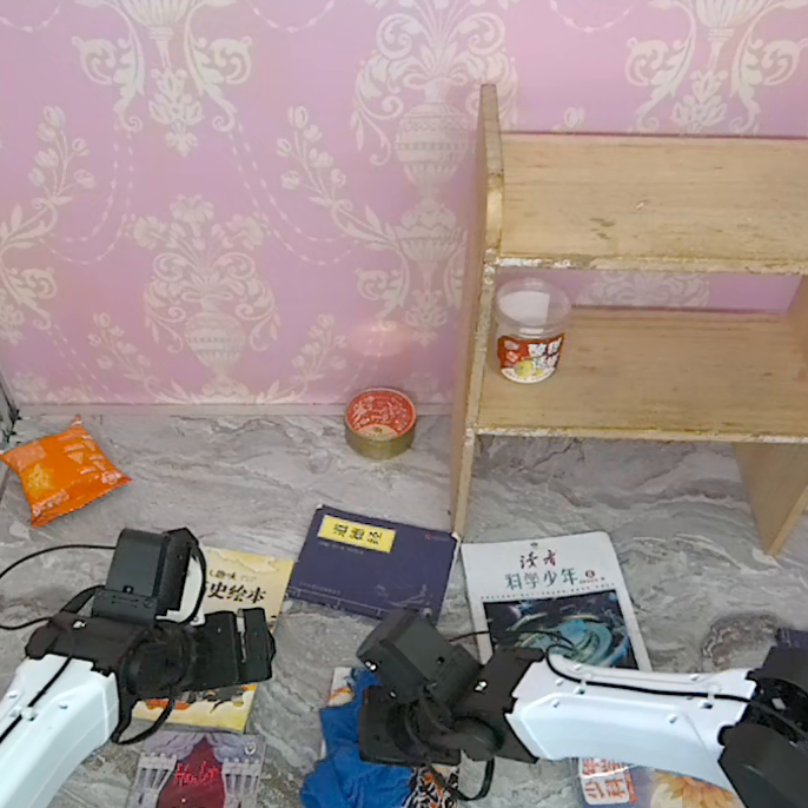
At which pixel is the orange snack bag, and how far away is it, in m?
(61, 475), 1.112 m
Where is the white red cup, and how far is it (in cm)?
(532, 316), 94.5 cm
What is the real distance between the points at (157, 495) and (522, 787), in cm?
58.5
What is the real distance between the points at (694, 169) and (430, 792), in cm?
66.4
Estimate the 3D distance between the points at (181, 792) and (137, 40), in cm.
76.4
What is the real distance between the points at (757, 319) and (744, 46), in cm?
30.1
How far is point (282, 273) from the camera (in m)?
1.097
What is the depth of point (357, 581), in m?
1.046
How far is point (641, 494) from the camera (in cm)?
114.4
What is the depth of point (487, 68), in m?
0.909
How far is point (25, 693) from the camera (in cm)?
55.2
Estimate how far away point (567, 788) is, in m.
0.885
